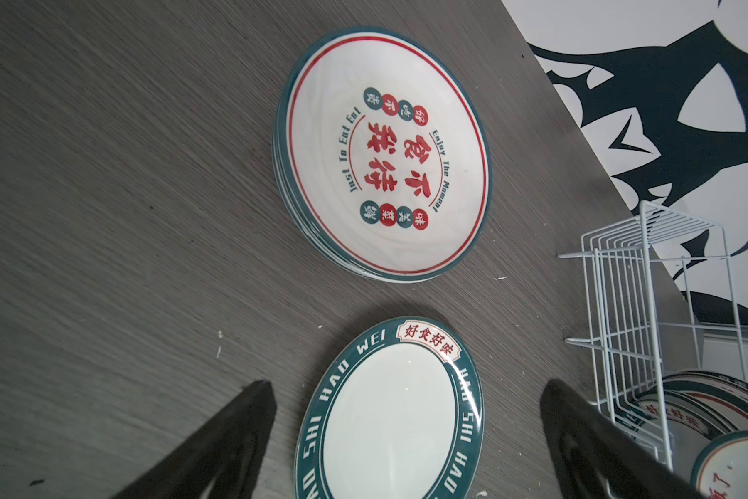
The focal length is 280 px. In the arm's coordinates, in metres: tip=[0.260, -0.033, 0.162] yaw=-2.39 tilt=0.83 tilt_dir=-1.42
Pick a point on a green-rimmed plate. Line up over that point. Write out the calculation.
Green-rimmed plate: pixel (392, 431)
Spot straight below the gripper: (302, 341)
Gap right in the picture ≈ 0.083 m
Gap up in the picture ≈ -0.079 m
Picture right, in the arm's axes = (cos(yaw), sin(yaw)) = (cos(-2.39), sin(-2.39)) = (-0.731, -0.683)
Picture up, in the arm's axes = (-sin(yaw), cos(yaw)) = (0.683, -0.731)
Move = gap right · picture right + gap up · picture up = 0.083 · (-0.731, -0.683) + (-0.079) · (0.683, -0.731) = (-0.115, 0.001) m
New position = tip + move = (0.260, -0.033) + (-0.115, 0.001) = (0.145, -0.032) m
Length of the move = √((-0.115)² + 0.001²) = 0.115 m
Already lined up (within 0.02 m)? 0.115 ≥ 0.02, so no
